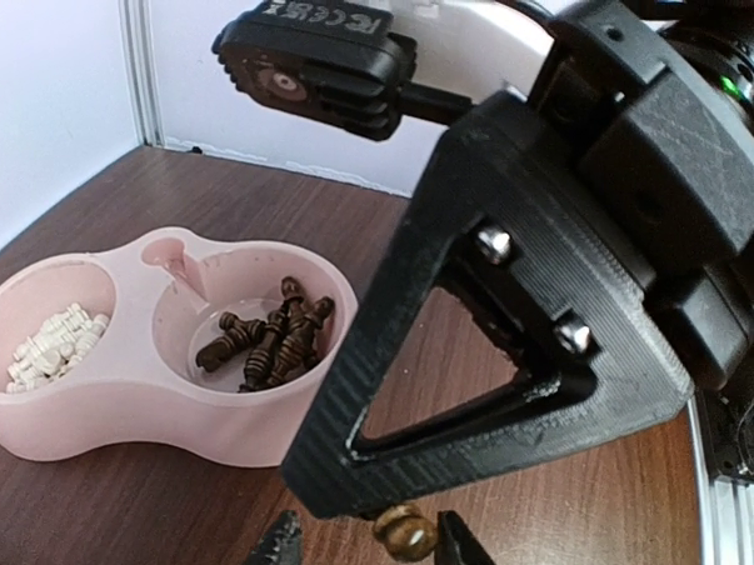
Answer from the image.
tool tip to the pink double bowl at (163, 286) along axis (m) ... 0.178
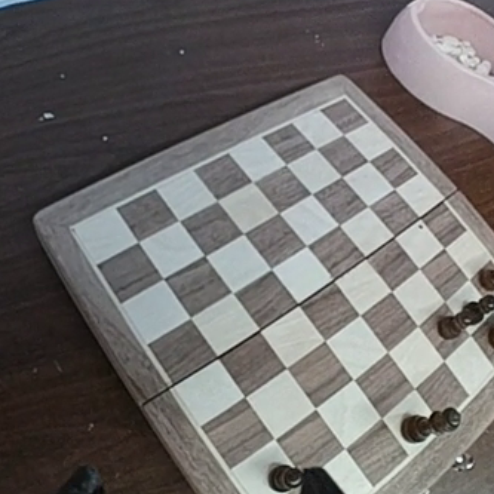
tool tip to the board at (264, 276) along axis (m) ... 0.211
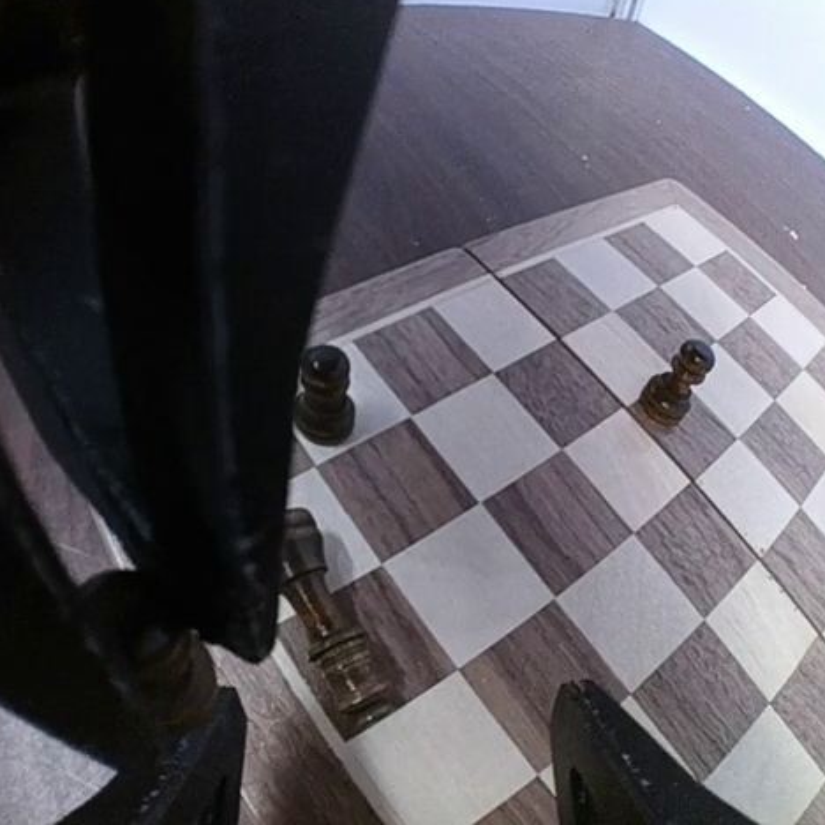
tool tip to the small dark brown turned pawn at (665, 401) along axis (m) ... 0.088
